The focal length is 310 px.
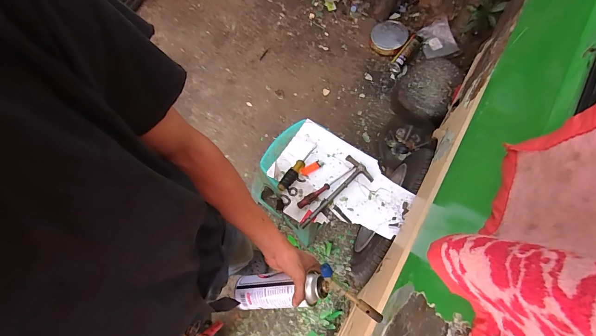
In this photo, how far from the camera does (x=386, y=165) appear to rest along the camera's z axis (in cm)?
131.7

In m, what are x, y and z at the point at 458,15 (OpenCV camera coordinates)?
(0.743, -0.704, 1.438)

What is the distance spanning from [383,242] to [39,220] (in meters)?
0.81

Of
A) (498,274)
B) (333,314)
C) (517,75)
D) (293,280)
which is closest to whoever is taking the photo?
(498,274)

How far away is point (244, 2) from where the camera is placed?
169.0 cm

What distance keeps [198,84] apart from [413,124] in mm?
1052

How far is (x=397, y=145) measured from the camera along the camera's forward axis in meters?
1.44

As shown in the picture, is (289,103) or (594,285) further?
(289,103)

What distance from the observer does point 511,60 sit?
1.39 metres

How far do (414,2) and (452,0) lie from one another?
0.744 ft

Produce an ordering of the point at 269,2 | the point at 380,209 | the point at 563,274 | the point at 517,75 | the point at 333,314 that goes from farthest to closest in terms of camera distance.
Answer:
the point at 269,2, the point at 517,75, the point at 333,314, the point at 380,209, the point at 563,274

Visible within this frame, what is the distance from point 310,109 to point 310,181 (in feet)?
2.23

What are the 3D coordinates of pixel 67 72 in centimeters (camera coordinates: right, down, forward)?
(-16.2, -6.7, 21.8)

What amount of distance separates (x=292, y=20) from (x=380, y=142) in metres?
0.82

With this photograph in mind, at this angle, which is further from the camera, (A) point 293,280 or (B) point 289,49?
(B) point 289,49

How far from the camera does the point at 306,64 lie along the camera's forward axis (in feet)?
5.15

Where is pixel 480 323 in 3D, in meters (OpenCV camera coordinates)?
(0.199, 0.170, 0.339)

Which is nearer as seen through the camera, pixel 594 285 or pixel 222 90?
pixel 594 285

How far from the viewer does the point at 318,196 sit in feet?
2.92

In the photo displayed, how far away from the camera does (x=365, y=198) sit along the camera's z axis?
900mm

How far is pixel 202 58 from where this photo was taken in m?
1.58

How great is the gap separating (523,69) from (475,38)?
0.822 ft

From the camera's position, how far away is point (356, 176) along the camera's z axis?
0.91m
